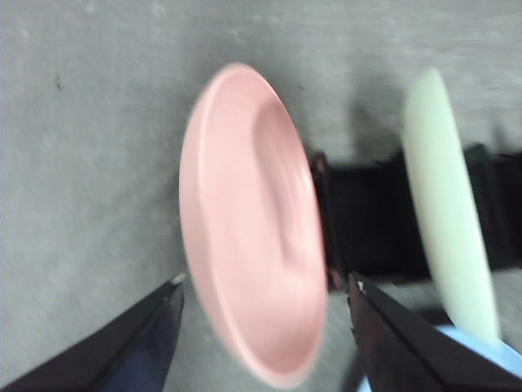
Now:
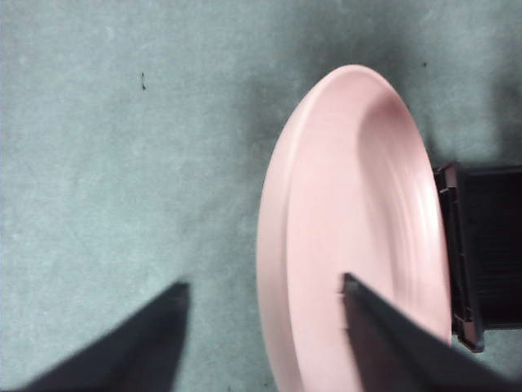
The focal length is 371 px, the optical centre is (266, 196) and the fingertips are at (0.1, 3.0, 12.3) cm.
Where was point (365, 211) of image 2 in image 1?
[259, 191]
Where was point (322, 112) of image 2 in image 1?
[222, 105]
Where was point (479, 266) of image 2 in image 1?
[344, 240]
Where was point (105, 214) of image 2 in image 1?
[14, 204]
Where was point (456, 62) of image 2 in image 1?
[324, 89]
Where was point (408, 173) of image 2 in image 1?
[290, 163]
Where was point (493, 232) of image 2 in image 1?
[353, 214]
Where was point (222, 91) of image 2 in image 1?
[136, 95]
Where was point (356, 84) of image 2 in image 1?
[247, 84]
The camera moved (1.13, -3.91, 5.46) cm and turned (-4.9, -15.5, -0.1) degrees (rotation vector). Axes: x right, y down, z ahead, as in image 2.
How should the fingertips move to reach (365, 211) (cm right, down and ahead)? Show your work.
Same point in image 1: (259, 191)
Lens distortion: small
Without the rotation = (259, 191) rotated by (4.9, 15.5, 0.1) degrees = (362, 158)
Shift in y = 158 - 211 = -53 px
Pixels from centre = 158 - 196 = -38 px
Depth = (focal length × move down - pixels from centre × move ahead) / shift = (371 × (-3.91) - (-38) × 5.46) / (-53) = (-1450.61 - (-207.48)) / (-53) = -1243.13 / (-53) = 23.5 cm
Right of the camera = (x - centre x) × depth / focal length = (365 - 266) × 23.5 / 371 = 6.3 cm
Down from the camera = (y - centre y) × depth / focal length = (211 - 196) × 23.5 / 371 = 1.0 cm
Offset = (right, down, depth) - fingertips = (6.3, 1.0, 23.5) - (0.1, 3.0, 12.3) = (6.2, -2.0, 11.2) cm
Would closing now pinch that exact spot? no
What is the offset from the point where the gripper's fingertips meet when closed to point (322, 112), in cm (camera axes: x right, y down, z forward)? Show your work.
Same point in image 1: (222, 105)
Lens distortion: small
Without the rotation = (222, 105) rotated by (4.9, 15.5, 0.1) degrees = (323, 70)
Shift in y = 70 - 112 = -42 px
Pixels from centre = 70 - 196 = -126 px
Depth = (focal length × move down - pixels from centre × move ahead) / shift = (371 × (-3.91) - (-126) × 5.46) / (-42) = (-1450.61 - (-687.96)) / (-42) = -762.65 / (-42) = 18.2 cm
Right of the camera = (x - centre x) × depth / focal length = (322 - 266) × 18.2 / 371 = 2.7 cm
Down from the camera = (y - centre y) × depth / focal length = (112 - 196) × 18.2 / 371 = -4.1 cm
Offset = (right, down, depth) - fingertips = (2.7, -4.1, 18.2) - (0.1, 3.0, 12.3) = (2.6, -7.1, 5.9) cm
Would closing now pinch that exact spot? no
